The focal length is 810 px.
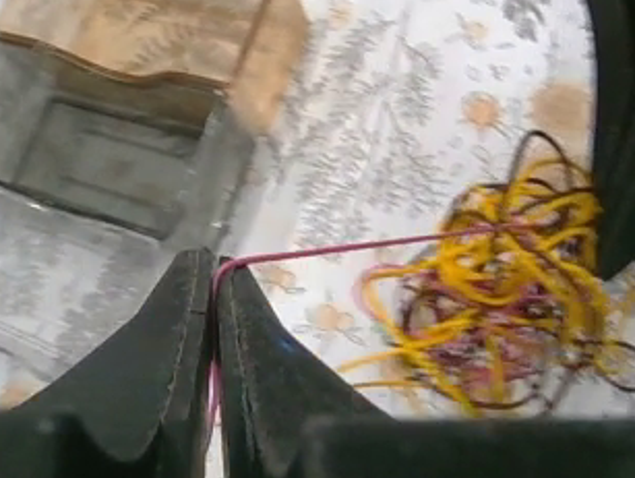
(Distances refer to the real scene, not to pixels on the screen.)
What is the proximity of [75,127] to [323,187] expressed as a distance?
0.165 m

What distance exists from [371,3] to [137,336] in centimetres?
39.3

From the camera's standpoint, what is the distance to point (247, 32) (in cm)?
40.0

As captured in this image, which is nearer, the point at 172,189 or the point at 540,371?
the point at 540,371

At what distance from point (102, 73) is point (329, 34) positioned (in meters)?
0.132

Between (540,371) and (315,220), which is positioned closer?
(540,371)

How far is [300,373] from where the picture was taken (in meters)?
0.092

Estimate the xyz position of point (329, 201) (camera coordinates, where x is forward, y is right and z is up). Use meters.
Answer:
(0.434, 0.006, 0.020)

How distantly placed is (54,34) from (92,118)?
0.199ft

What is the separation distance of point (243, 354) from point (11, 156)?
16.84 inches

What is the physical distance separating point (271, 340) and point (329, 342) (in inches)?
12.42

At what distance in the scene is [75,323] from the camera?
451mm

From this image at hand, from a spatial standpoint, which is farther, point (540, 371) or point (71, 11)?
point (71, 11)

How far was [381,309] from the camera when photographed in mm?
411

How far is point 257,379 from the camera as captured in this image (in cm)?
8.8

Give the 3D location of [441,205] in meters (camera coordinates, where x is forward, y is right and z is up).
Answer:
(0.420, 0.062, 0.017)

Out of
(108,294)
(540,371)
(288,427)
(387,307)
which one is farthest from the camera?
(108,294)

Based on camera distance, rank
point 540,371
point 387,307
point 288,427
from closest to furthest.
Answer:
point 288,427, point 540,371, point 387,307

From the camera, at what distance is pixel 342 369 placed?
40.9 cm

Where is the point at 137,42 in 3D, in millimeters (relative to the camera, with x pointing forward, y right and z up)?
(494, -113, 123)

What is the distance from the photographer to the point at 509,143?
0.420 meters

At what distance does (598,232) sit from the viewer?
0.934 feet

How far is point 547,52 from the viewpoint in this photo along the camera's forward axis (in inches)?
16.84
